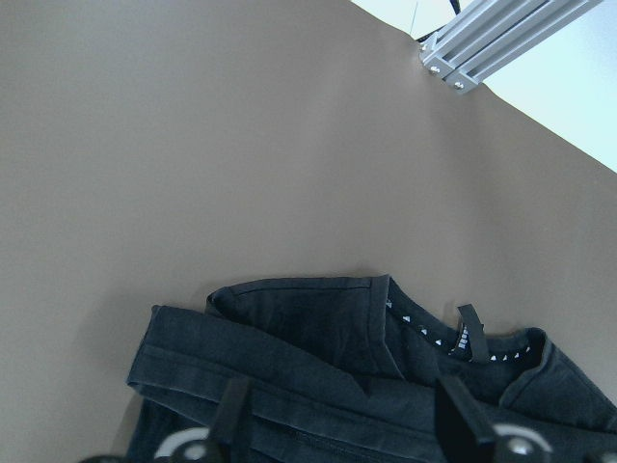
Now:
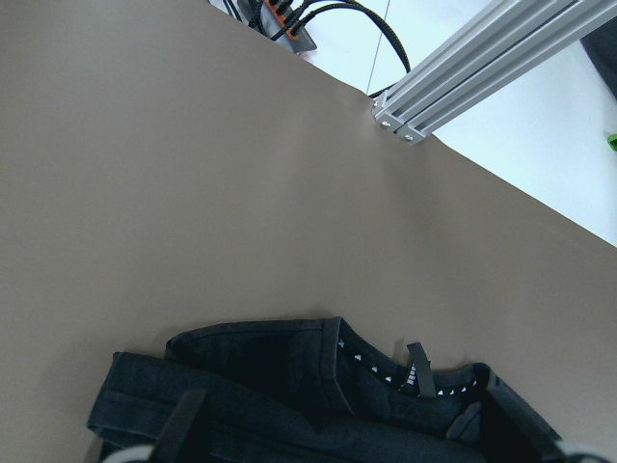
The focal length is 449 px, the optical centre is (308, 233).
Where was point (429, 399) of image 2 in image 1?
[481, 364]
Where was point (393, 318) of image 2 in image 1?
[443, 279]
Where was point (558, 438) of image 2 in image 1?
[614, 408]
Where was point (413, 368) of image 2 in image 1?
[465, 332]
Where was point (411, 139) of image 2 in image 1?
[461, 87]
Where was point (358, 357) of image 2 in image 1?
[406, 318]
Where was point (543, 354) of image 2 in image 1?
[598, 321]
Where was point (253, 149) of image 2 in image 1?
[293, 94]
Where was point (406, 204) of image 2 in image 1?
[455, 158]
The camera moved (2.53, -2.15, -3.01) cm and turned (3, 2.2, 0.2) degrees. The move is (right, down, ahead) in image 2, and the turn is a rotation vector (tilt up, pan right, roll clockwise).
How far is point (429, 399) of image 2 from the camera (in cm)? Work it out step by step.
Same point in image 1: (481, 364)
Lens distortion: small
Corrected for the turn = (481, 364) rotated by (-3, -2.2, -0.2) degrees = (465, 387)
Disparity in x = 465 - 429 = 36 px
Pixels from centre = 465 - 308 = 157 px
Depth = (focal length × move right - pixels from centre × move ahead) / disparity = (449 × 2.53 - 157 × (-3.01)) / 36 = (1135.97 - (-472.57)) / 36 = 1608.54 / 36 = 44.7 cm
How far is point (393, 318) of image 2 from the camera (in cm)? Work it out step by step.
Same point in image 1: (443, 279)
Lens distortion: small
Corrected for the turn = (443, 279) rotated by (-3, -2.2, -0.2) degrees = (425, 302)
Disparity in x = 425 - 393 = 32 px
Pixels from centre = 425 - 308 = 117 px
Depth = (focal length × move right - pixels from centre × move ahead) / disparity = (449 × 2.53 - 117 × (-3.01)) / 32 = (1135.97 - (-352.17)) / 32 = 1488.14 / 32 = 46.5 cm
